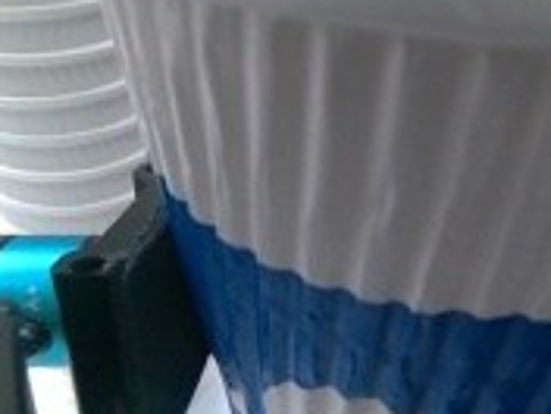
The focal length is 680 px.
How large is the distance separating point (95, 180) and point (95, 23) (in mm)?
57

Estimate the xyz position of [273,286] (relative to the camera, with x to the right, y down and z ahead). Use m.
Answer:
(0.000, 0.007, 0.064)

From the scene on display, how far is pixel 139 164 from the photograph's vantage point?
254 millimetres

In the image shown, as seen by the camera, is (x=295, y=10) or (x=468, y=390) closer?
(x=295, y=10)

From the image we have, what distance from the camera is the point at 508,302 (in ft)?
0.178

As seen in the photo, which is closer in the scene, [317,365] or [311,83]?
[311,83]

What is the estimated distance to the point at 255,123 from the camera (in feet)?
0.167

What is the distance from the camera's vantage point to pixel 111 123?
24.0 cm

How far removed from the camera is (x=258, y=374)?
7.6cm

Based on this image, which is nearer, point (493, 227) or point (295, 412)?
point (493, 227)

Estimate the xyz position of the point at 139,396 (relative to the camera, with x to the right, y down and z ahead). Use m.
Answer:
(-0.014, 0.021, 0.079)

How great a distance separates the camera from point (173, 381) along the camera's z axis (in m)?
0.086

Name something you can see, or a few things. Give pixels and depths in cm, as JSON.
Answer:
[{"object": "cup", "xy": [508, 217], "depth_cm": 4.9}]

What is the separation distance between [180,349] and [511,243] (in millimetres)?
49

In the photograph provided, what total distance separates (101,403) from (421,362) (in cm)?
3.7

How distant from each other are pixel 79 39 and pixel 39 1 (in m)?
0.015

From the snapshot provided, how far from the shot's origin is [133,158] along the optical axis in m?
0.251

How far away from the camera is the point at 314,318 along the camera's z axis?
0.063 m
